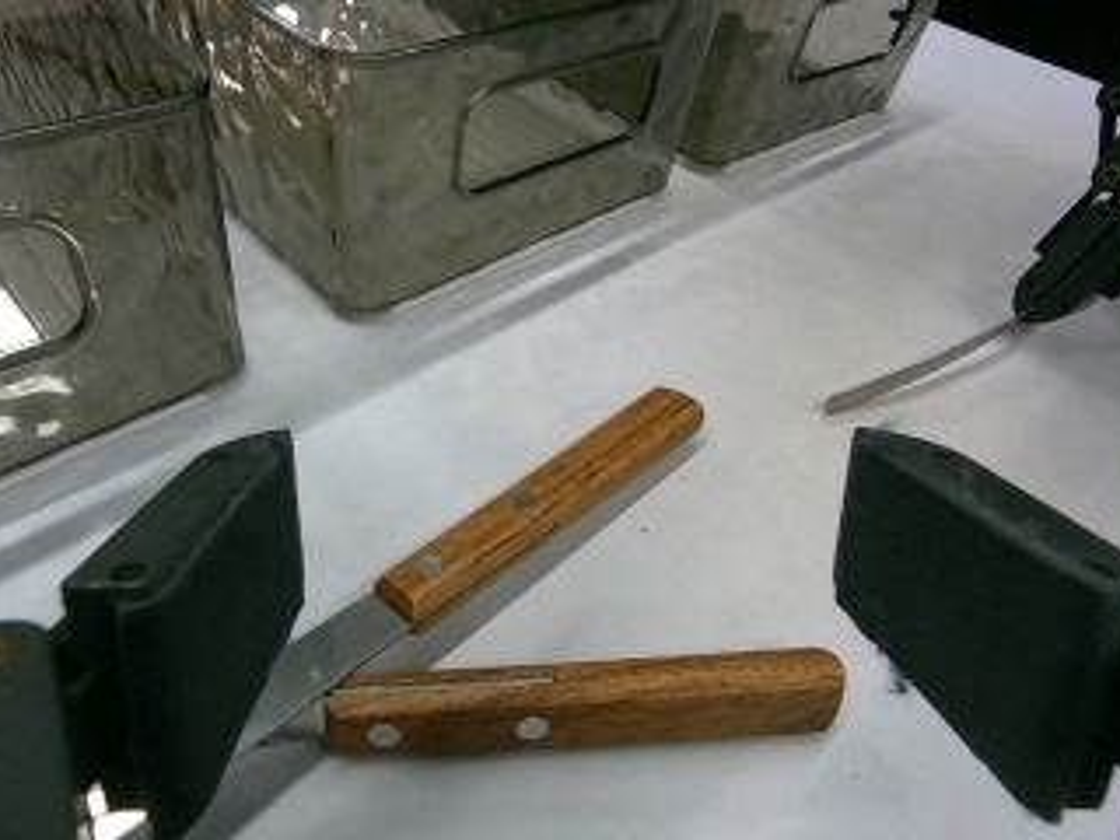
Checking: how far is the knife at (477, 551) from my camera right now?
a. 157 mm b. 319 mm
a
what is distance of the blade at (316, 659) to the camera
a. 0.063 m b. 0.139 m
b
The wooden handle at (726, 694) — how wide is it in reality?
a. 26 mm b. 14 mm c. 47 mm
b
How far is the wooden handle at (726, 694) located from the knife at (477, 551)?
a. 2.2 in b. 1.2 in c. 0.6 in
a
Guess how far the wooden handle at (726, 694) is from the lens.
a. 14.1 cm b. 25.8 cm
a
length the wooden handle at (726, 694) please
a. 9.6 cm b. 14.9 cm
a
